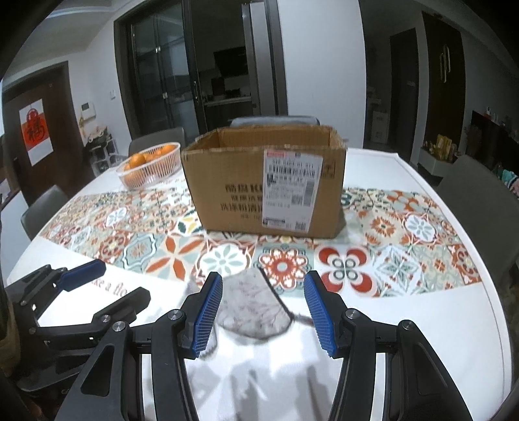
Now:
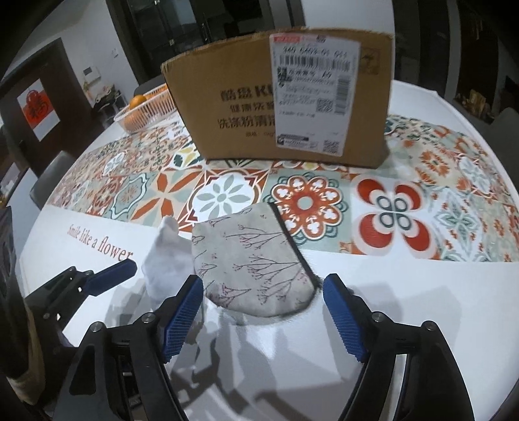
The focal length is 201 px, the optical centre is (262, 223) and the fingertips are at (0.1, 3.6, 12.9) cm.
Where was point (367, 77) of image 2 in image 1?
[326, 180]
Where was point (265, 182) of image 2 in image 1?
[253, 252]
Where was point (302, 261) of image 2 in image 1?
[282, 303]
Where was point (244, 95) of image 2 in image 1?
[242, 189]
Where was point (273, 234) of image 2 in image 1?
[262, 288]
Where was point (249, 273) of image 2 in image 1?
[249, 311]
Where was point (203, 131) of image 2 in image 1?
[208, 210]
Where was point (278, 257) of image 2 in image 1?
[266, 301]
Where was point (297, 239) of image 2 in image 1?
[278, 291]
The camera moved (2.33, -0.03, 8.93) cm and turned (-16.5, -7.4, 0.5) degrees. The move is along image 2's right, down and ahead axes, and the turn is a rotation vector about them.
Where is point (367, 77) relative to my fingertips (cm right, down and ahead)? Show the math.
Match in image 1: (326, 180)
Lens distortion: too large to triangulate
Depth by eye ≈ 11.5 cm
Right of the camera ≈ 8.6 cm
Down from the camera ≈ -12.0 cm
From the fingertips = (right, down, depth) - fingertips = (8.6, -12.0, 11.5) - (0.1, 3.6, 12.9) = (8.5, -15.6, -1.4) cm
Would the fingertips close on that exact spot? no
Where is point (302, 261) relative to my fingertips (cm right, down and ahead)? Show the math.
Match in image 1: (282, 303)
Lens distortion: too large to triangulate
Depth by eye ≈ 14.7 cm
Right of the camera = (x - centre x) × depth / focal length = (302 - 262) × 14.7 / 201 = 2.9 cm
Down from the camera = (y - centre y) × depth / focal length = (261 - 223) × 14.7 / 201 = 2.8 cm
From the fingertips = (right, down, depth) - fingertips = (2.9, 2.8, 14.7) - (0.1, 3.6, 12.9) = (2.8, -0.8, 1.8) cm
Would the fingertips close on that exact spot? no
